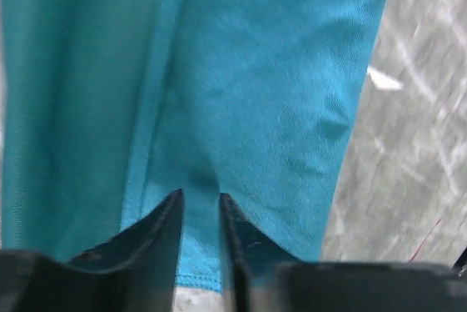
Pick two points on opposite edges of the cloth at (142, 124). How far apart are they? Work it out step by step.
True span ≈ 16.4 cm
Opposite edges: (6, 124), (352, 124)
Apparent span = 352 − 6 = 346 px
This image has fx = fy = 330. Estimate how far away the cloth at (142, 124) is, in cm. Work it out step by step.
Distance from the camera = focal length × true span ÷ apparent span = 330 × 16.4 ÷ 346 = 15.6 cm
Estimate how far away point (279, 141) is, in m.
0.164
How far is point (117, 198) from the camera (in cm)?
16.2
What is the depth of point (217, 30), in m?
0.141
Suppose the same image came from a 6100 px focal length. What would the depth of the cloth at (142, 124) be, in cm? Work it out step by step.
Distance from the camera = focal length × true span ÷ apparent span = 6100 × 16.4 ÷ 346 = 289.1 cm
